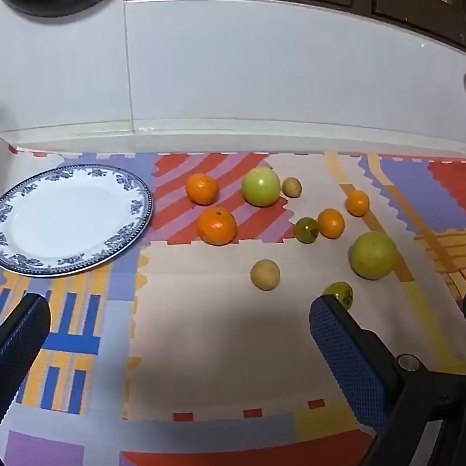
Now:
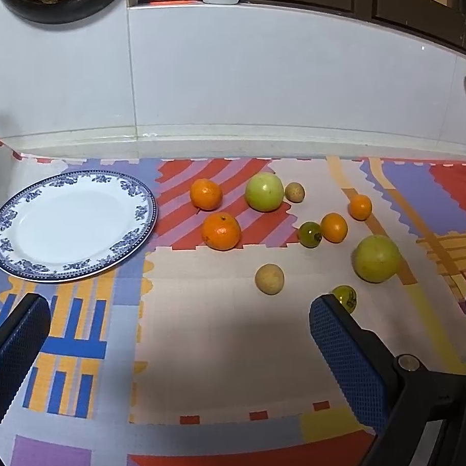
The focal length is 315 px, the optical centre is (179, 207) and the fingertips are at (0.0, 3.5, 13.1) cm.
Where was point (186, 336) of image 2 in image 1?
[180, 332]
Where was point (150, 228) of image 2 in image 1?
[145, 222]
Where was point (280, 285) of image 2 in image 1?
[276, 281]
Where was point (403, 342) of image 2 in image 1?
[400, 339]
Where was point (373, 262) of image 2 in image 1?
[370, 259]
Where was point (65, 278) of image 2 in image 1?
[59, 272]
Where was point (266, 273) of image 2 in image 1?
[261, 269]
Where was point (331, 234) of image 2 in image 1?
[328, 230]
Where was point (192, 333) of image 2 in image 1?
[187, 329]
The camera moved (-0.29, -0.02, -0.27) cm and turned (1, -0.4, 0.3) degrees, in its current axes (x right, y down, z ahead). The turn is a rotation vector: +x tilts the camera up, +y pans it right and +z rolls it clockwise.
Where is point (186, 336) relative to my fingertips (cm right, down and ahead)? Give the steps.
Same point in image 1: (180, 332)
Lens distortion: small
Corrected for the turn = (180, 332) rotated by (-1, 0.4, -0.3) degrees = (183, 338)
Parallax in x = 183 − 186 = -3 px, too small to triangulate
Estimated depth ≈ 25.1 cm
Right of the camera ≈ 0.6 cm
Down from the camera ≈ 10.9 cm
Offset = (right, down, depth) − fingertips = (0.6, 10.9, 25.1) − (0.0, 3.5, 13.1) = (0.6, 7.4, 12.0) cm
Is that point where the fingertips would close? no
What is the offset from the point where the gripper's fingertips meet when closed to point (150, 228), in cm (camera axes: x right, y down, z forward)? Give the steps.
Same point in image 1: (145, 222)
Lens distortion: small
Corrected for the turn = (145, 222) rotated by (-1, 0.4, -0.3) degrees = (147, 228)
Parallax in x = 147 − 150 = -3 px, too small to triangulate
Estimated depth ≈ 35.0 cm
Right of the camera = (x − centre x) × depth ÷ focal length = (150 − 179) × 35.0 ÷ 315 = -3.2 cm
Down from the camera = (y − centre y) × depth ÷ focal length = (228 − 207) × 35.0 ÷ 315 = 2.3 cm
Offset = (right, down, depth) − fingertips = (-3.2, 2.3, 35.0) − (0.0, 3.5, 13.1) = (-3.2, -1.2, 21.9) cm
Is that point where the fingertips would close? no
